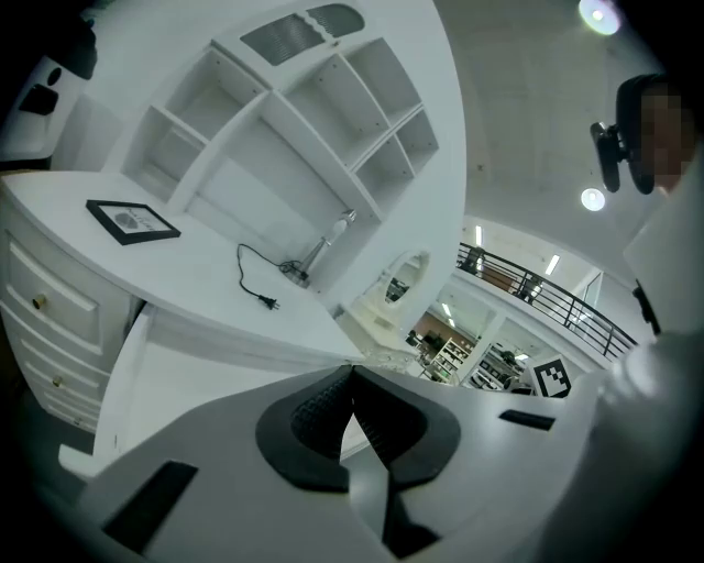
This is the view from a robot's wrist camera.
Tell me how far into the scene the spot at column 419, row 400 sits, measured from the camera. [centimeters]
Approximately 6.1cm.
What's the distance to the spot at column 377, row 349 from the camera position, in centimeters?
It's roughly 97.1cm from the lens.
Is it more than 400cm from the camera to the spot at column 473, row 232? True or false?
true
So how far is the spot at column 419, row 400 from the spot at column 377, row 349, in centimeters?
My estimate is 98.6cm.
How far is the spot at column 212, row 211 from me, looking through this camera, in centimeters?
The camera is 54.9cm from the spot at column 212, row 211.
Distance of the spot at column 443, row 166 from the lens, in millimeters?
1166mm.
